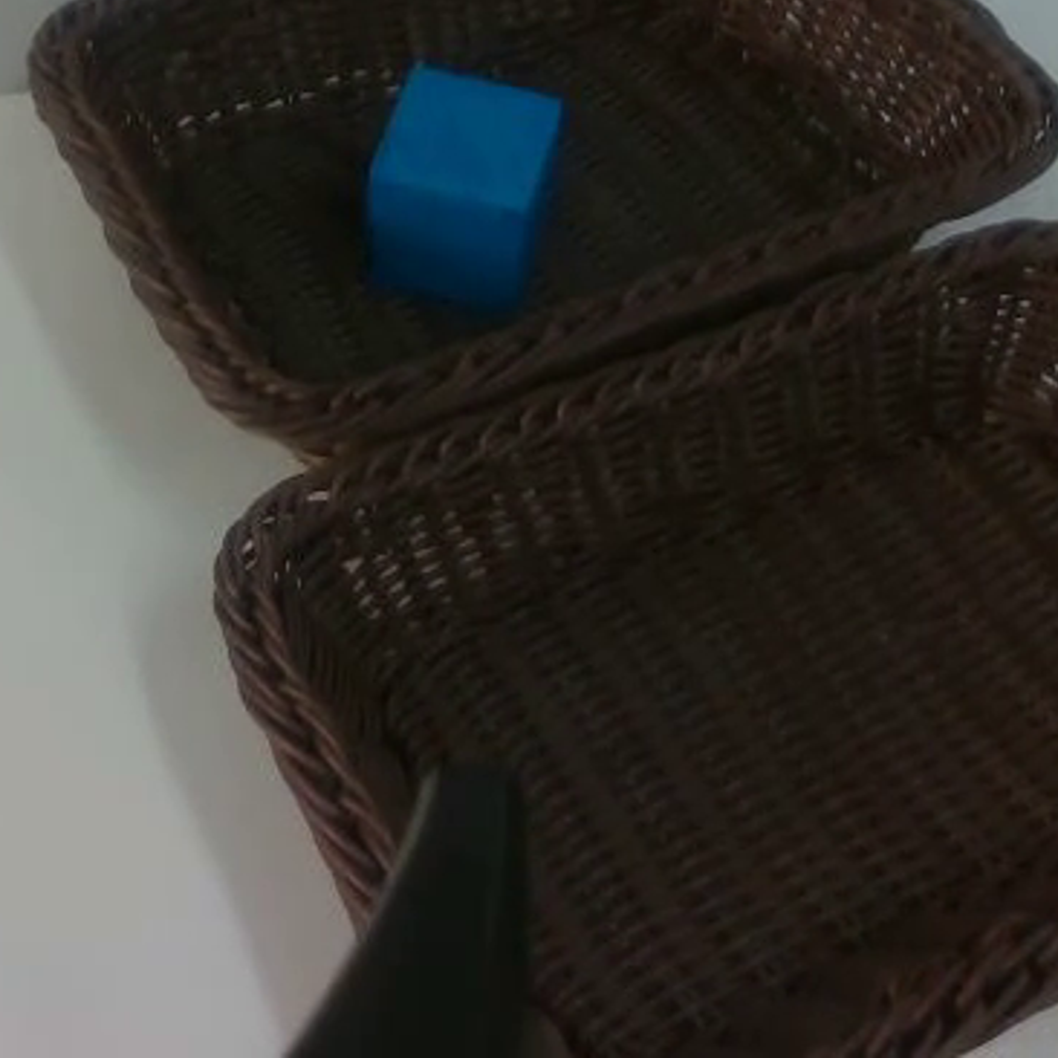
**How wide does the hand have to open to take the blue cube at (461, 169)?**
5.3 cm

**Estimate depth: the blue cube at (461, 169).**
52.9 cm

